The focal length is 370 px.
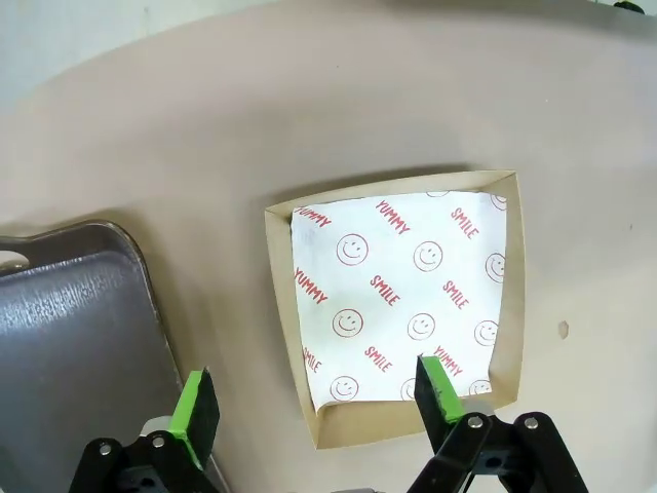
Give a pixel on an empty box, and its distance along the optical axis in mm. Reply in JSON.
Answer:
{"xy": [380, 419], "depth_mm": 215}

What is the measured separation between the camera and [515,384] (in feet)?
0.664

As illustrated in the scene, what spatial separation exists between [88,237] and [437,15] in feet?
0.808

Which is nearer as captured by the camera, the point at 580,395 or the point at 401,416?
the point at 401,416

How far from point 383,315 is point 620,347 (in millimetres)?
226

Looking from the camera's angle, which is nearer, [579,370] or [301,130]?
[301,130]

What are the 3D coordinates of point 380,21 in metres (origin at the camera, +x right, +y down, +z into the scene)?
(0.034, -0.137, 0.188)

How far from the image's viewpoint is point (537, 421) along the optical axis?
0.082 meters

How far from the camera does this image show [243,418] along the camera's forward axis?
0.745 feet

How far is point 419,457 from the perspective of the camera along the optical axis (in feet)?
0.794

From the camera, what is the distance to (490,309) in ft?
0.698

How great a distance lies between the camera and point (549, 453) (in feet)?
0.231

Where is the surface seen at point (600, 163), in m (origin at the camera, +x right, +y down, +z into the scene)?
(0.201, -0.065, 0.210)

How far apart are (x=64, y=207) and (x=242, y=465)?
0.214m

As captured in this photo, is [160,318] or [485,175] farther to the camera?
[160,318]

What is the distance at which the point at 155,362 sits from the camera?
0.208 metres

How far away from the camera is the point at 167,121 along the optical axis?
19.1 cm

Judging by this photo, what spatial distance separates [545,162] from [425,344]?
0.467ft
